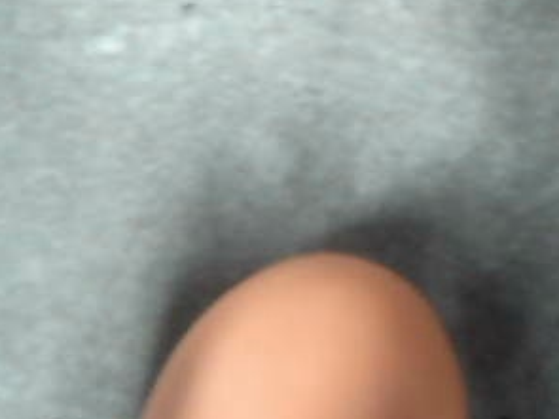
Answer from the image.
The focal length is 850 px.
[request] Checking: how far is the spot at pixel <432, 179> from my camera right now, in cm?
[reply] 13.5 centimetres.
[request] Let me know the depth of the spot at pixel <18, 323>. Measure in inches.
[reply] 5.7 inches.
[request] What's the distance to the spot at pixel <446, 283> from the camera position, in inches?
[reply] 5.2 inches.
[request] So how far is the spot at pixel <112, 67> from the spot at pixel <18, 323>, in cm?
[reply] 4.6 centimetres.
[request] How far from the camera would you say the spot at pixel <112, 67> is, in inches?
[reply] 5.8 inches.
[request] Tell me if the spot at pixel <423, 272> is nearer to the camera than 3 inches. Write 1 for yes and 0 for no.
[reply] 0
